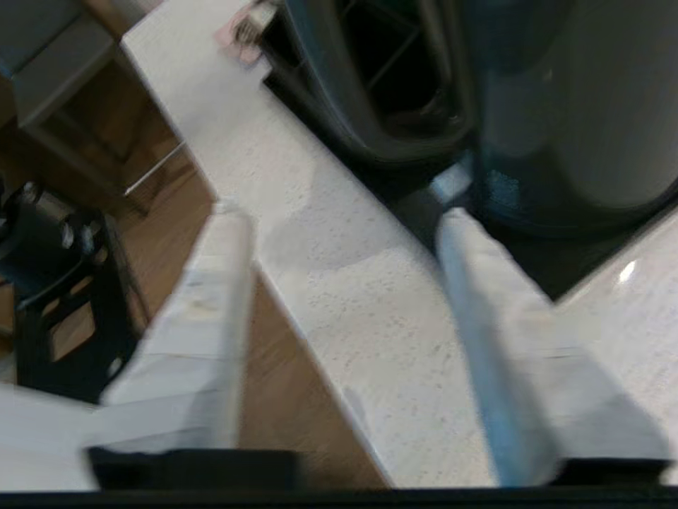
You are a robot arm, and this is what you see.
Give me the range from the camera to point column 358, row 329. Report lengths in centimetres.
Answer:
Roughly 32.2 centimetres.
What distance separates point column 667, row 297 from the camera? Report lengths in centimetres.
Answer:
Roughly 26.4 centimetres.
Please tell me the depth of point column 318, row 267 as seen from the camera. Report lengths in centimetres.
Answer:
Roughly 35.4 centimetres.
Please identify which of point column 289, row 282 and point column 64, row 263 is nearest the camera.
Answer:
Point column 289, row 282.
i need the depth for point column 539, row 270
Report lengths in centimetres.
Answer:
Roughly 28.6 centimetres.
